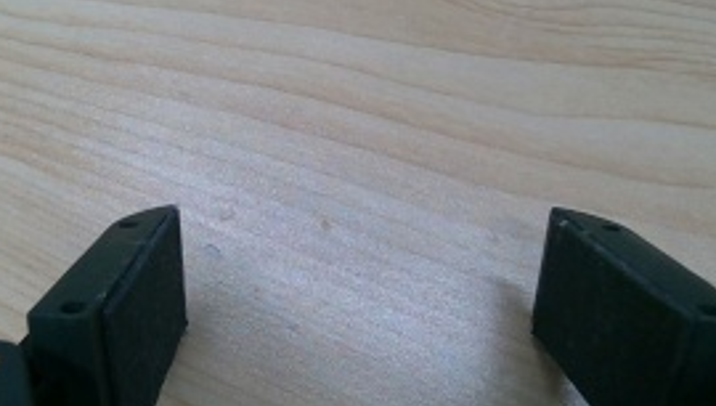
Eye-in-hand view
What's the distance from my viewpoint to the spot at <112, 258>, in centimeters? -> roughly 7.2 centimeters
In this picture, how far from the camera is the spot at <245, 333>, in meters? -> roughly 0.101 meters
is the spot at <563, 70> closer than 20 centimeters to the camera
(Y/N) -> Y
